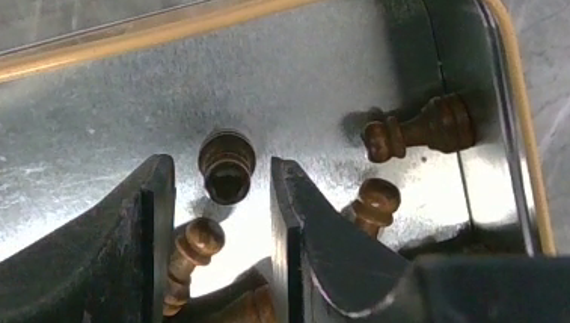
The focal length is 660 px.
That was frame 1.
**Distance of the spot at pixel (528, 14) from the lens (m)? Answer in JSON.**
{"value_m": 0.187}

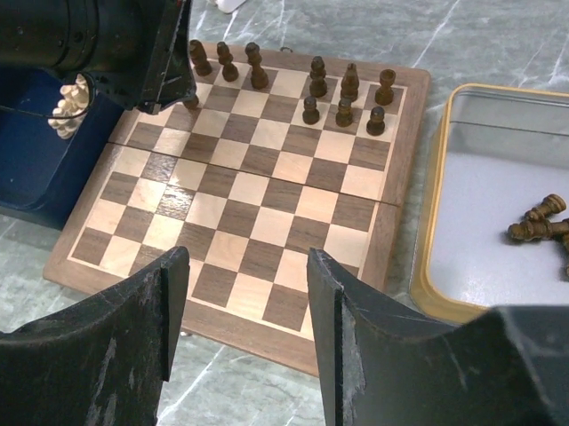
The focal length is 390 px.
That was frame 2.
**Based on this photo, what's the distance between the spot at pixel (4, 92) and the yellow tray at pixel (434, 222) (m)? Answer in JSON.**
{"value_m": 0.505}

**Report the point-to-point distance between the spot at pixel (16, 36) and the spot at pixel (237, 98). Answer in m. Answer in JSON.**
{"value_m": 0.220}

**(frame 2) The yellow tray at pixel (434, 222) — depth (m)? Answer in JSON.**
{"value_m": 0.279}

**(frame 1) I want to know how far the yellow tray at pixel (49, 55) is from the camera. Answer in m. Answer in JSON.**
{"value_m": 0.132}

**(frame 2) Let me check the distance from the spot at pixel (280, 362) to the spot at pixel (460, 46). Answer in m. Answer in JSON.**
{"value_m": 0.358}

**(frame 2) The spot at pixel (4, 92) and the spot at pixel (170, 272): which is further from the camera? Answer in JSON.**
{"value": "spot at pixel (4, 92)"}

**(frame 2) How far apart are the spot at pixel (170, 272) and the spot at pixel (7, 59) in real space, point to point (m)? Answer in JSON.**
{"value_m": 0.156}

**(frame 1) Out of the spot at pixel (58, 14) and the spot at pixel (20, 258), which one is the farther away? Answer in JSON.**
{"value": "spot at pixel (58, 14)"}

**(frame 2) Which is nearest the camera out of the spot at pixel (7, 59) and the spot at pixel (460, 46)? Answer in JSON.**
{"value": "spot at pixel (7, 59)"}

